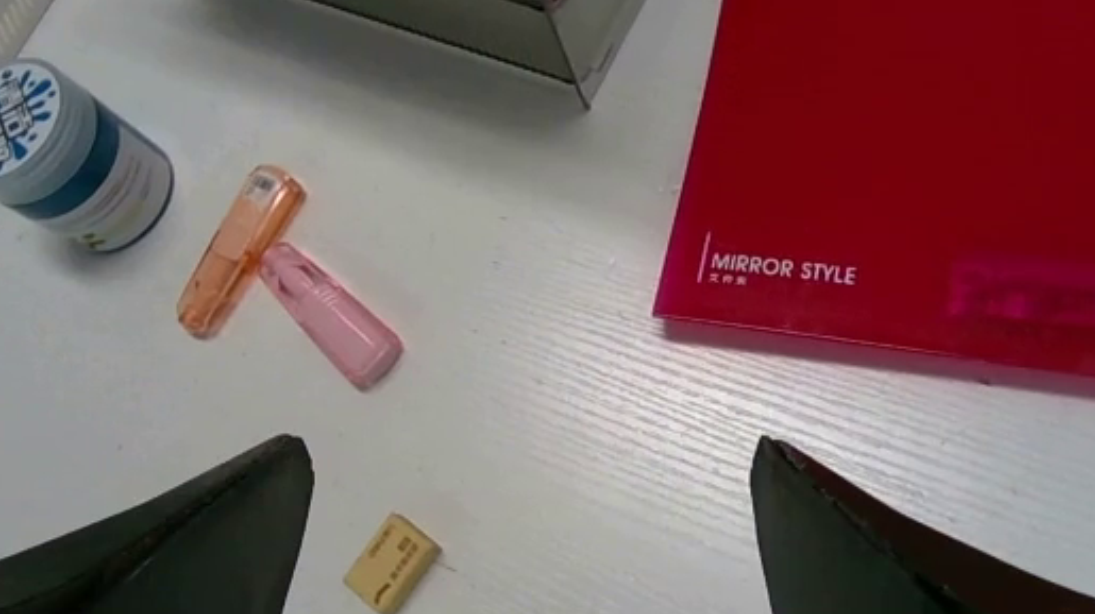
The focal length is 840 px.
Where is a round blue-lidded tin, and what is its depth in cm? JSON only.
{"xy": [35, 141], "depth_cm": 35.2}
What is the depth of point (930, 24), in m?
0.334
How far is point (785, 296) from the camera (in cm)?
30.8
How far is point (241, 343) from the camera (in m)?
0.377
